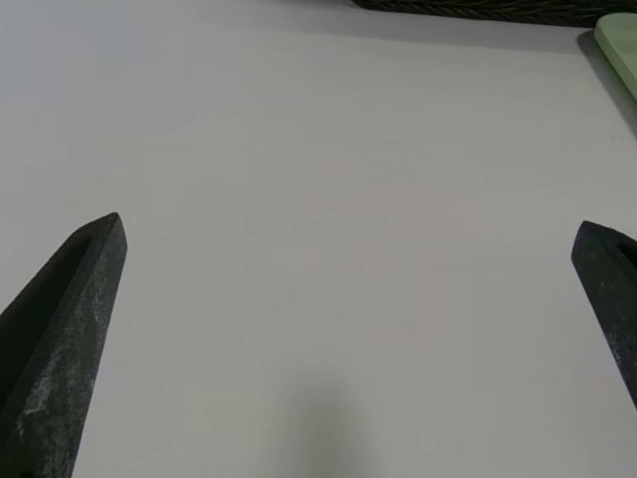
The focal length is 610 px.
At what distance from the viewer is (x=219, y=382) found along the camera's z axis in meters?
0.205

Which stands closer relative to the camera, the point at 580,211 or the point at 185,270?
the point at 185,270

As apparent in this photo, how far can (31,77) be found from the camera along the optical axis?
34.8cm

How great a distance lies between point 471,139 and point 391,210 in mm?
82

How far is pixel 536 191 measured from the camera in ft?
0.981

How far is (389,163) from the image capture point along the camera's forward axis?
308 millimetres

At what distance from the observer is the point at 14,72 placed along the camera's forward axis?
0.350m

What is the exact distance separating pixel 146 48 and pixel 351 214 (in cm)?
19.8

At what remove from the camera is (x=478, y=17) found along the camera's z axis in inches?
17.86

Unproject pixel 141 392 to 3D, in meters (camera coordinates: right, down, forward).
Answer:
(-0.059, 0.051, 0.200)

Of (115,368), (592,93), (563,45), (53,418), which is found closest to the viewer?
(53,418)

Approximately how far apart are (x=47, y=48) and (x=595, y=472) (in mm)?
371

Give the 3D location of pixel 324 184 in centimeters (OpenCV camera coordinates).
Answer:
(0.3, -2.6, 29.2)

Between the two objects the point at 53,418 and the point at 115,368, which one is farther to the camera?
the point at 115,368

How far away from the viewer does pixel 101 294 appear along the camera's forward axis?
0.105 m

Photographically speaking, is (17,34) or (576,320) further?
(17,34)

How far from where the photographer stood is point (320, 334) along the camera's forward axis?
0.735 ft

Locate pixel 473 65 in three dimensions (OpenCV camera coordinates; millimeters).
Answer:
(100, -113, 397)

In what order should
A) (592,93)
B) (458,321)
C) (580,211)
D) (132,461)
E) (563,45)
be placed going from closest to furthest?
(132,461)
(458,321)
(580,211)
(592,93)
(563,45)

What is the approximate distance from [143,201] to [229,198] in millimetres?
39

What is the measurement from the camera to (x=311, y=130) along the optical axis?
0.325 m

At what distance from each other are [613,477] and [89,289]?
172mm

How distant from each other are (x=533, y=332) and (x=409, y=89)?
187 mm
